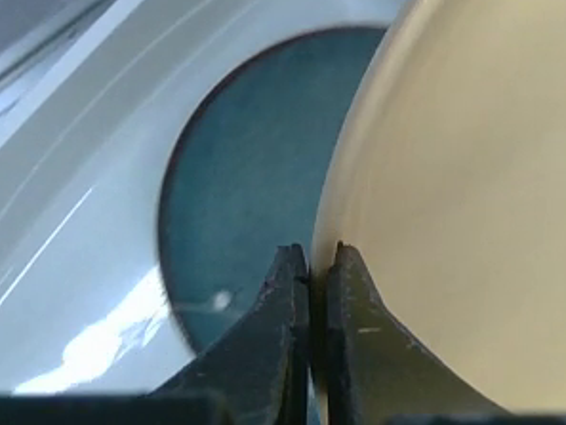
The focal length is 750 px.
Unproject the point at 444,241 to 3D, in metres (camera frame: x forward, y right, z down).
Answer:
(0.161, 0.035, 0.006)

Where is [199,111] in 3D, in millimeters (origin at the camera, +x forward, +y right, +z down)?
(368, -41, -50)

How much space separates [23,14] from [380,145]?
33.5 centimetres

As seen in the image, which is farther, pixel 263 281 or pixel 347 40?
pixel 347 40

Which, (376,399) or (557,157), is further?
(557,157)

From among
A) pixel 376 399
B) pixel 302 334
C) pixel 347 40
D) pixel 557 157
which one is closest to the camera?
pixel 376 399

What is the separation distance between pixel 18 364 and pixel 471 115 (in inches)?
11.61

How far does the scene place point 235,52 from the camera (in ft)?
1.32

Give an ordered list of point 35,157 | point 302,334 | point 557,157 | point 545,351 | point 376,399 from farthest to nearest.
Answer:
point 35,157 → point 545,351 → point 557,157 → point 302,334 → point 376,399

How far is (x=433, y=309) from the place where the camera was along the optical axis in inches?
6.62

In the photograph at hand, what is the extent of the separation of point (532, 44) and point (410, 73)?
1.29 inches

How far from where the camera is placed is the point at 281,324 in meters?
0.10

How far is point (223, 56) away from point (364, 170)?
11.20 inches

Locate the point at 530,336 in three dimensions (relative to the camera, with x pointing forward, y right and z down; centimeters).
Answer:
(18.6, 6.3, 3.1)

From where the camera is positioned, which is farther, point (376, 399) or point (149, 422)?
point (376, 399)

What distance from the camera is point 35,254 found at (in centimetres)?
38.2

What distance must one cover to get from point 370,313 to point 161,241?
0.865 ft

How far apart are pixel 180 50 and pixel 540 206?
10.25 inches

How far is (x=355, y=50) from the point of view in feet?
1.27

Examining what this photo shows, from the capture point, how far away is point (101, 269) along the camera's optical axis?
0.39 m

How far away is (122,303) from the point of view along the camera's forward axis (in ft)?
1.26

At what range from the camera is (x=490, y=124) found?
0.505ft

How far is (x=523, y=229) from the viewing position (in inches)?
6.79
